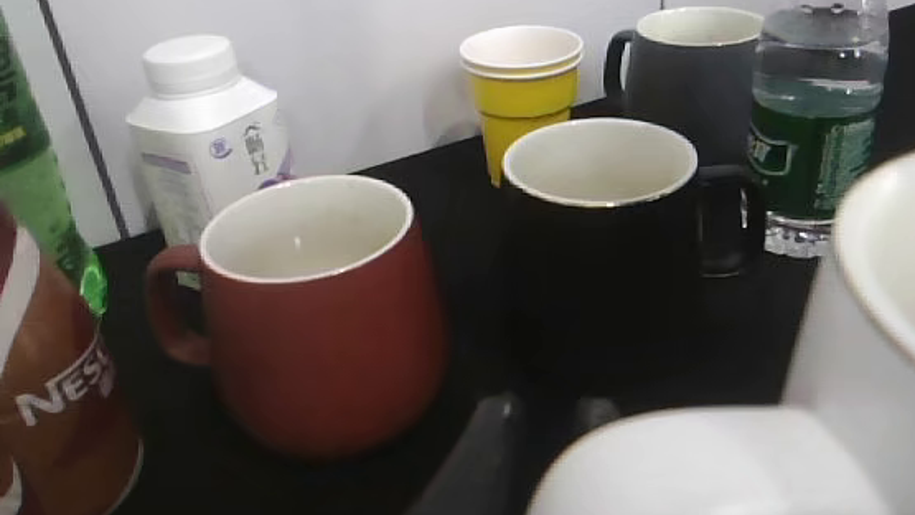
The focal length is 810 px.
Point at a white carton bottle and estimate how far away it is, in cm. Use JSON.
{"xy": [206, 129], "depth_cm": 35.9}
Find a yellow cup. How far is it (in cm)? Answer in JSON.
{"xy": [521, 86], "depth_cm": 45.4}
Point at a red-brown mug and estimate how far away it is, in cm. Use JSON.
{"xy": [314, 309], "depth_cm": 27.1}
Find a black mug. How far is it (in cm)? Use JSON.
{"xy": [602, 235], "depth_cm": 30.4}
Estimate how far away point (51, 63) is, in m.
0.406
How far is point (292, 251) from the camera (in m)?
0.325
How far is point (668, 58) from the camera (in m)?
0.468
